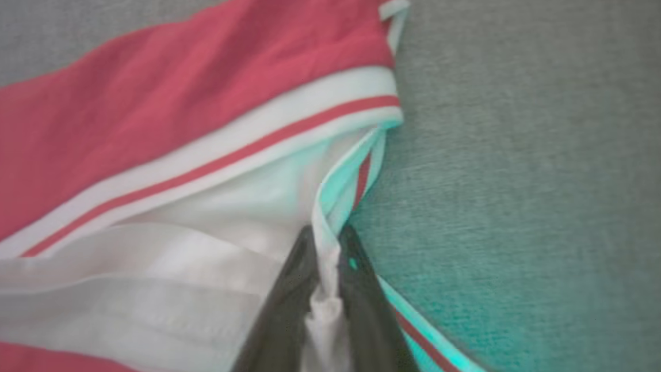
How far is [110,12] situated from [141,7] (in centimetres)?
1.5

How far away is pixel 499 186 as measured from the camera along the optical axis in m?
0.089

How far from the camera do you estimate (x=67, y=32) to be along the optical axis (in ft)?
0.396

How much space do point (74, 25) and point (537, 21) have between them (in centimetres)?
18.3

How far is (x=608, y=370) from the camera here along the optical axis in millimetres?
77

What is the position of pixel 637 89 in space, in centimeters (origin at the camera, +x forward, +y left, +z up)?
(8.9, -9.7, 3.1)

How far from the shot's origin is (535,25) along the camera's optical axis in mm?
98

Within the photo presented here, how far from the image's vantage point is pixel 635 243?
82 millimetres

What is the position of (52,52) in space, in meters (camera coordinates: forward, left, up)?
(0.119, 0.121, 0.059)

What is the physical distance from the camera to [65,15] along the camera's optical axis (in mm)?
123

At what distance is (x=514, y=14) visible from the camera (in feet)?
0.326

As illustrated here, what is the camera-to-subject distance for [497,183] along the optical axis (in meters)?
0.089

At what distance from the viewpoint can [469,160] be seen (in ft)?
0.300

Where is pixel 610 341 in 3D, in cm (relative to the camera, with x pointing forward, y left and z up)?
(7.8, -8.3, -4.6)
